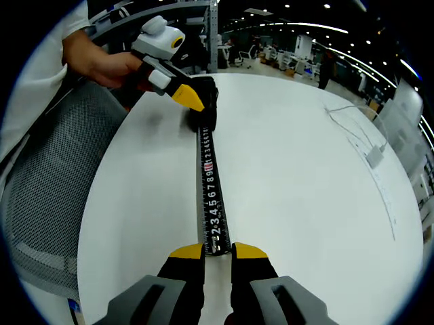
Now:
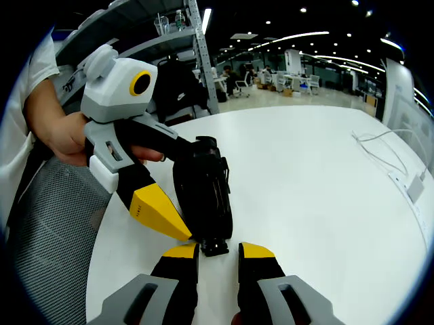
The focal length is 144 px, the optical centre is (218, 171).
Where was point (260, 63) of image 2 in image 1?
[268, 39]
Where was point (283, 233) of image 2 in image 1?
[246, 136]
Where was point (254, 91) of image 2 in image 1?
[256, 64]
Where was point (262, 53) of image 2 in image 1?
[273, 31]
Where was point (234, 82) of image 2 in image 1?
[238, 52]
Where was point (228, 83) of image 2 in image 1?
[231, 52]
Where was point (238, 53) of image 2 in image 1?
[248, 26]
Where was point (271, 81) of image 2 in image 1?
[276, 58]
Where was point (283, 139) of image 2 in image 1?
[262, 95]
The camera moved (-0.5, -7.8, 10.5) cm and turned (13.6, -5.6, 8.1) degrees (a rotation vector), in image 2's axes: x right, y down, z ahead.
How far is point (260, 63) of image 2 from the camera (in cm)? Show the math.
In image 1: (268, 39)
Lens distortion: too large to triangulate
Depth ≈ 391.8 cm
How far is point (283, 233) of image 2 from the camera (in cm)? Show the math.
In image 1: (246, 136)
Lens distortion: too large to triangulate
Depth ≈ 13.4 cm
